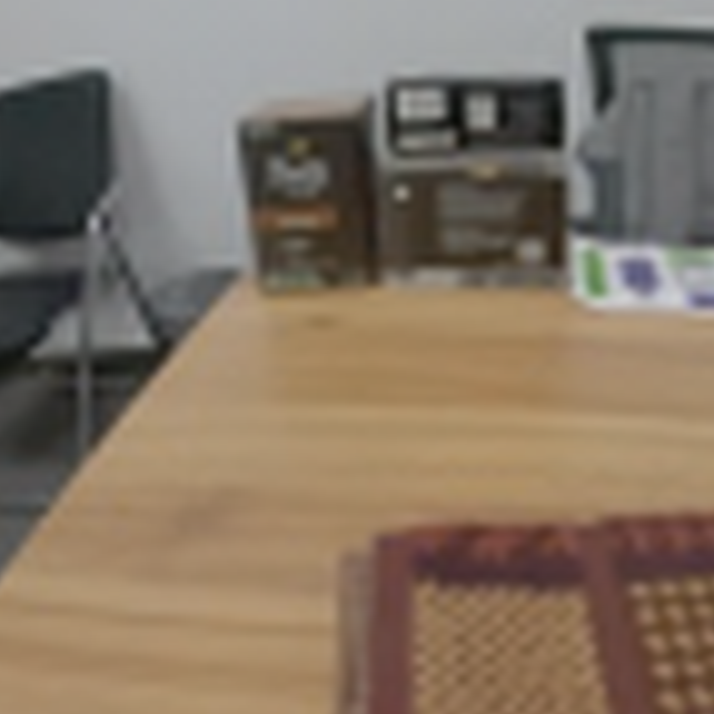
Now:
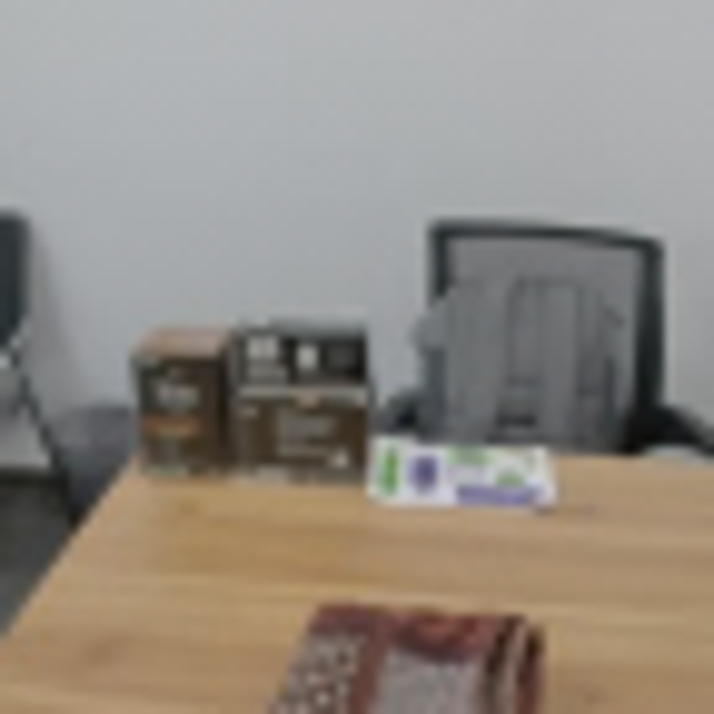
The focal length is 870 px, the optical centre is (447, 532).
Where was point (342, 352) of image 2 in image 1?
[528, 106]
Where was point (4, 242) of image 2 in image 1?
[87, 102]
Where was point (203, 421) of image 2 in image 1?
[338, 207]
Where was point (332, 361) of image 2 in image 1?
[515, 120]
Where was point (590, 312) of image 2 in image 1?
out of view
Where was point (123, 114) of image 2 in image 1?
out of view
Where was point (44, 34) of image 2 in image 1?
out of view
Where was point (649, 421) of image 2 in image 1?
out of view
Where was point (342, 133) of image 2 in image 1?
out of view
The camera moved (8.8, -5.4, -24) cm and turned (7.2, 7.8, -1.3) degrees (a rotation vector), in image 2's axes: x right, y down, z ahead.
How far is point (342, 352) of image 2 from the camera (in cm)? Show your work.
Same point in image 1: (528, 106)
Lens distortion: too large to triangulate
Depth by eye: about 85.0 cm
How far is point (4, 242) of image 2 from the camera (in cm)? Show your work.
Same point in image 1: (87, 102)
Lens distortion: too large to triangulate
Depth by eye: about 183.7 cm
